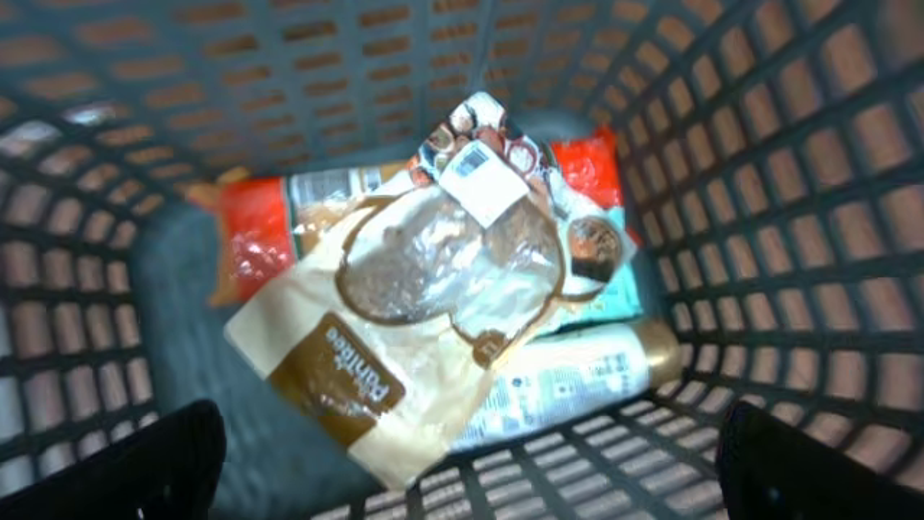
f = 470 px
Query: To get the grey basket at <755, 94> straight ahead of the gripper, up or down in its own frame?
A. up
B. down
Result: A
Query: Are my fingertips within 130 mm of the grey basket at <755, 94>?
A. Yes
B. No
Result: B
